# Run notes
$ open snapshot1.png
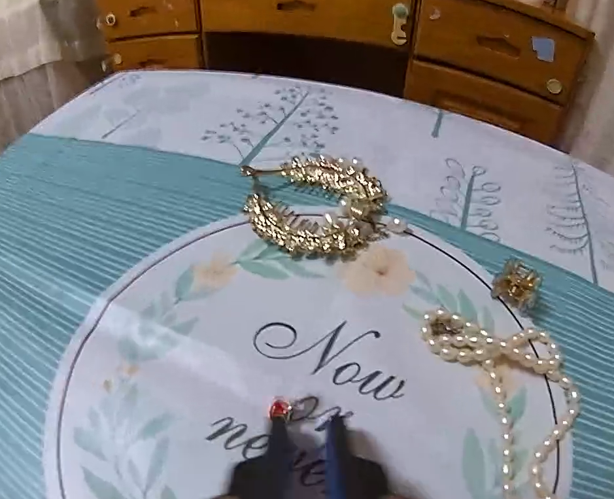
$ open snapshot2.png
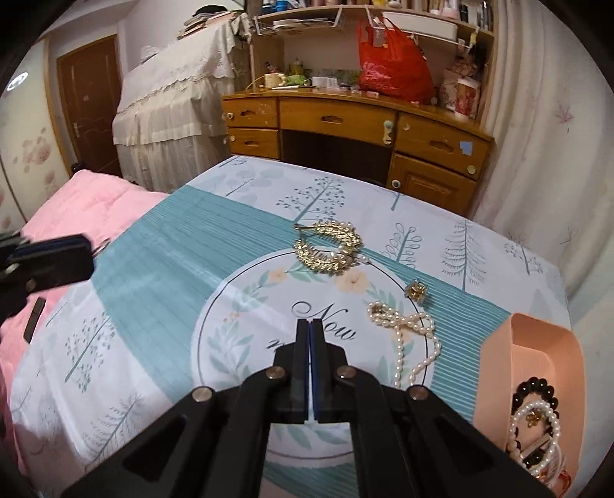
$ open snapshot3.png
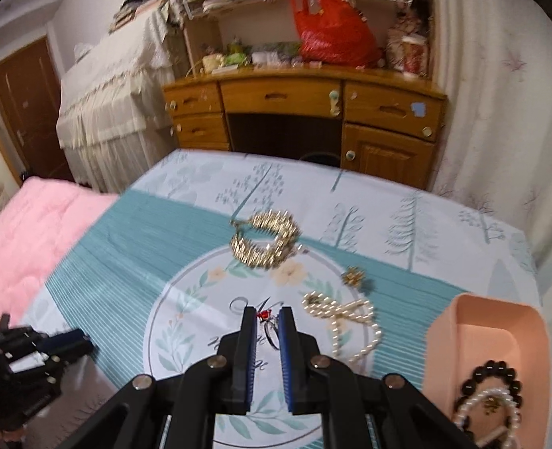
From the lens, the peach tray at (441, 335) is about 0.140 metres away.
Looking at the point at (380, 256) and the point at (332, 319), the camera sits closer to the point at (332, 319).
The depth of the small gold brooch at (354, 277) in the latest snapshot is 0.204 metres.
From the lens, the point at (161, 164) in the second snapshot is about 1.271 metres away.
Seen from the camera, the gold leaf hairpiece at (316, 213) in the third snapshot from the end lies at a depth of 0.203 metres.
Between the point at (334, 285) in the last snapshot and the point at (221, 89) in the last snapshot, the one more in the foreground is the point at (334, 285) in the last snapshot.
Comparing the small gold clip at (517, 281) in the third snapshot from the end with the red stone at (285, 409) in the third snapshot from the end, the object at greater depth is the small gold clip.
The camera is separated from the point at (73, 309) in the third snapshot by 0.213 metres.
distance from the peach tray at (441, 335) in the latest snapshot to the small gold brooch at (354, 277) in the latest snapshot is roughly 0.093 metres
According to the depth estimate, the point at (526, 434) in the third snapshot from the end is 0.121 metres from the camera.
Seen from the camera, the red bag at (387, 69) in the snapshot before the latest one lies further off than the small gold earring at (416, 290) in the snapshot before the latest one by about 0.432 metres.
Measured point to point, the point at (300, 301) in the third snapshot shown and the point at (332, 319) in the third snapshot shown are 0.034 metres apart.
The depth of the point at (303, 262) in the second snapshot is 0.237 metres.
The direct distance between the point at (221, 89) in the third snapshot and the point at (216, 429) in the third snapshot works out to 1.056 metres.
